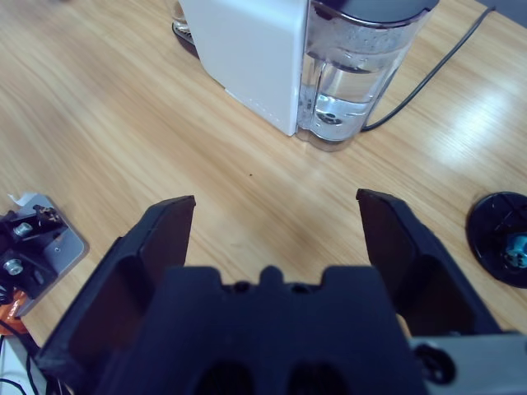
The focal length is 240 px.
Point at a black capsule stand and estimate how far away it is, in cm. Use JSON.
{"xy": [497, 227], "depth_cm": 26.9}
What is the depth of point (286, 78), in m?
0.239
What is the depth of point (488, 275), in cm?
26.5
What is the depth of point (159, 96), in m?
0.357
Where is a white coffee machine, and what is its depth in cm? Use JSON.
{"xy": [246, 49], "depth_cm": 25.1}
